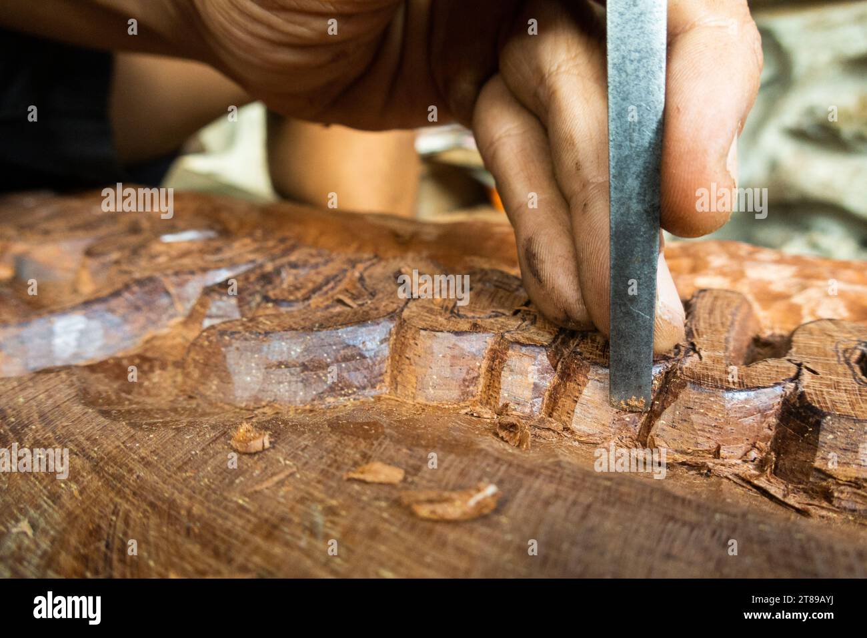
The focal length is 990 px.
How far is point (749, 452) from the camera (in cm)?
29.5
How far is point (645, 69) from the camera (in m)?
0.28
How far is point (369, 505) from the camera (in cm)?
25.8
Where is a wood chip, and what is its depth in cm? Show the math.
Location: (453, 502)
Edge pixels: (401, 504), (499, 499)
Span in pixels = √((499 − 401)² + (504 − 499)²) = 98 px
Actual span ≈ 2.5 cm
Depth = focal length × actual span ÷ span in pixels = 990 × 2.5 ÷ 98 = 25.3 cm
